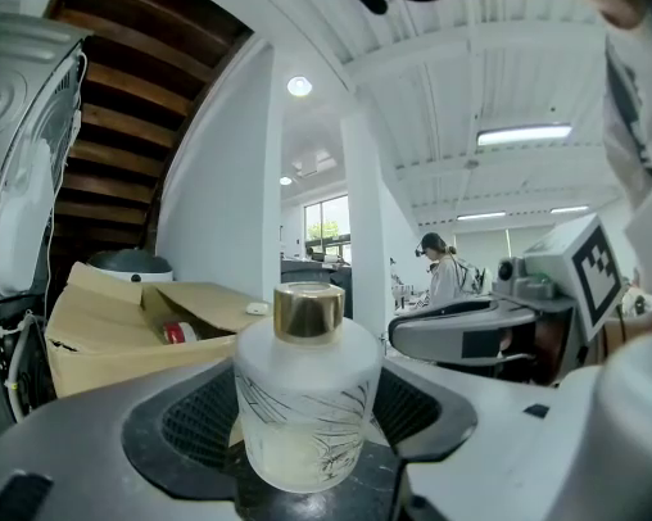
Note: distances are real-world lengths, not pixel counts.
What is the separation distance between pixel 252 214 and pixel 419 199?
4.245m

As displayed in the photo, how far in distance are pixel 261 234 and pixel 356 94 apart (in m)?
1.594

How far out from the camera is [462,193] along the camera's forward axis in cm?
353.0

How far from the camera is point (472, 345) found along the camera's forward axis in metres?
0.109

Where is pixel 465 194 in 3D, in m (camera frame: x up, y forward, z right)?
(1.398, 3.662, 2.981)

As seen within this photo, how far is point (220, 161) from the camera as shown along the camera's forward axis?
0.941 meters

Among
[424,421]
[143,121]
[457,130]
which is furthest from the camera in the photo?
[457,130]

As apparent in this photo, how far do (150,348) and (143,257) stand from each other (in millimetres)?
1005

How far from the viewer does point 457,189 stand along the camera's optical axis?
343.2 cm

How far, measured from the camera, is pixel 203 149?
112.0cm

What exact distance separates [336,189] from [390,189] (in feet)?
8.462

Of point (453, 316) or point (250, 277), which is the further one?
point (250, 277)

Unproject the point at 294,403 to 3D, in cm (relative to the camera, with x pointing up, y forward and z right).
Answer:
(-6.4, 7.4, -1.2)

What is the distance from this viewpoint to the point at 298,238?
543.0 centimetres

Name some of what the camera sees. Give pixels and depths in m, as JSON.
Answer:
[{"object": "gold cap", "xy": [308, 311], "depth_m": 0.085}]

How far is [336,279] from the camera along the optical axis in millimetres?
1573

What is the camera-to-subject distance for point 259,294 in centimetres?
66.7

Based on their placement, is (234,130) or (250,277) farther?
(234,130)
